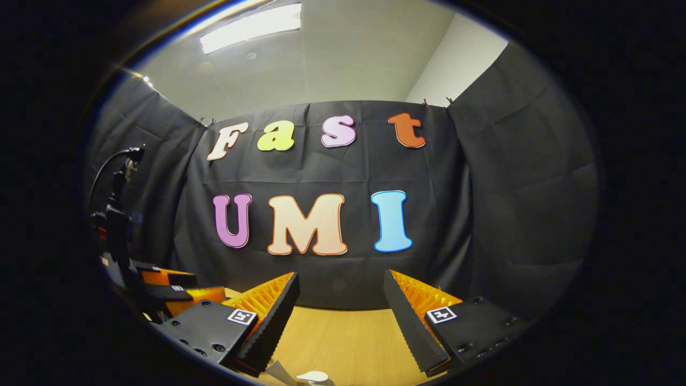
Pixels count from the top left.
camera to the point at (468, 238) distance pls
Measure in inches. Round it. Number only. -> 28
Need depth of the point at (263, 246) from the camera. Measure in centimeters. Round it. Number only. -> 76
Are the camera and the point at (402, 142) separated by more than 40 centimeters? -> yes
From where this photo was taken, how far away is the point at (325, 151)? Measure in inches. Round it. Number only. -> 36
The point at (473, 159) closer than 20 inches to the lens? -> no
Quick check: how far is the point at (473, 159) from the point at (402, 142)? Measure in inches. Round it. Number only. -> 17
